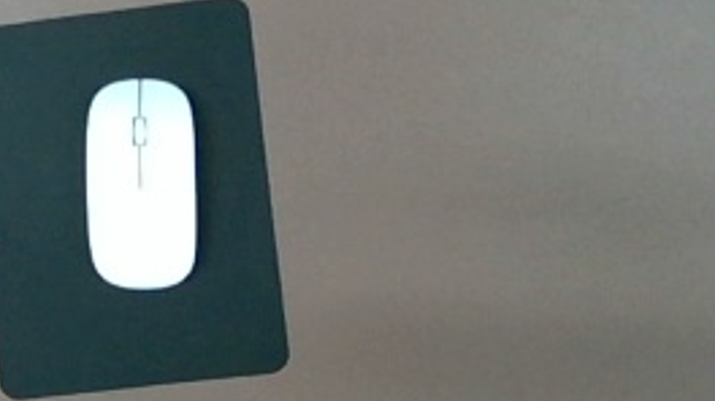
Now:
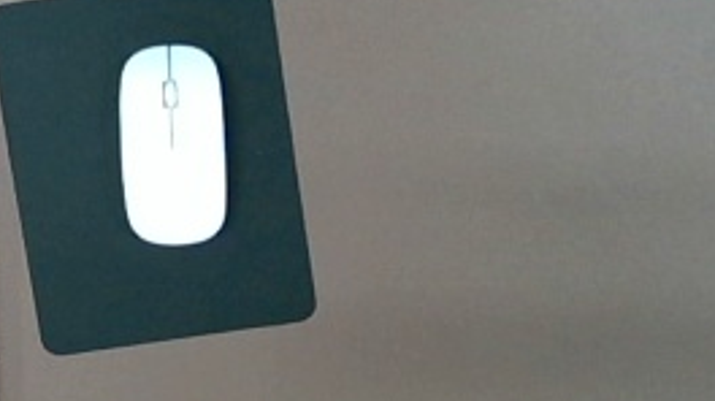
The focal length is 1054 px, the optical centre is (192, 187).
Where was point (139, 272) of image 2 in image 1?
[103, 315]
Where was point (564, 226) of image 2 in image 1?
[554, 280]
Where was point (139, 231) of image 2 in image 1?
[104, 273]
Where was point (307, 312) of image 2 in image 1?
[280, 363]
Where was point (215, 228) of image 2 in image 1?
[184, 273]
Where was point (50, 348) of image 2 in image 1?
[8, 391]
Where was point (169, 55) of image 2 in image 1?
[139, 90]
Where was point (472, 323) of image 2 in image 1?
[453, 380]
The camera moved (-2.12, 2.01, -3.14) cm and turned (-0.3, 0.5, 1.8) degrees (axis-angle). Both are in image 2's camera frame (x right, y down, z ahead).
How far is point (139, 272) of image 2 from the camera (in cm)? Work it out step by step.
Same point in image 1: (103, 315)
Lens distortion: small
With the camera's turn undone = (103, 315) rotated by (0.3, -0.5, -1.8) degrees = (98, 312)
Parallax in x = 98 − 139 = -41 px
Pixels from centre = 98 − 192 = -94 px
Depth = (focal length × move right − pixels from centre × move ahead) ÷ parallax = (1054 × (-2.12) − (-94) × (-3.14)) ÷ (-41) = (-2234.48 − 295.16) ÷ (-41) = -2529.64 ÷ (-41) = 61.7 cm
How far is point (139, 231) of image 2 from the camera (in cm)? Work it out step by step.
Same point in image 1: (104, 273)
Lens distortion: small
With the camera's turn undone = (104, 273) rotated by (0.3, -0.5, -1.8) degrees = (97, 270)
Parallax in x = 97 − 139 = -42 px
Pixels from centre = 97 − 192 = -95 px
Depth = (focal length × move right − pixels from centre × move ahead) ÷ parallax = (1054 × (-2.12) − (-95) × (-3.14)) ÷ (-42) = (-2234.48 − 298.3) ÷ (-42) = -2532.78 ÷ (-42) = 60.3 cm
